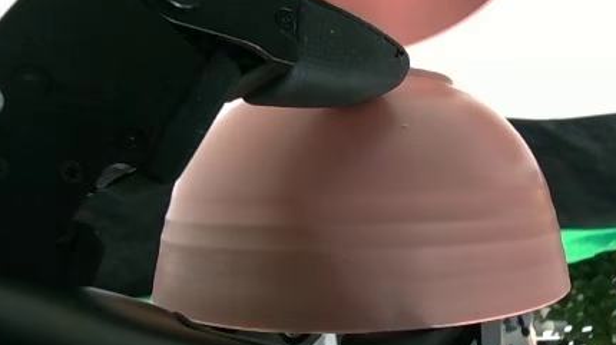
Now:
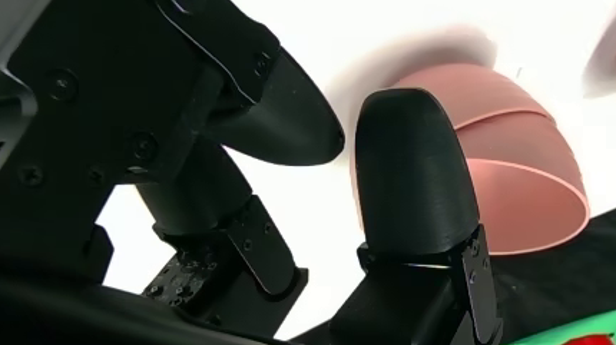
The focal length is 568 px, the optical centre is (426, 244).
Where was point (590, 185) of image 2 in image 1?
[574, 76]
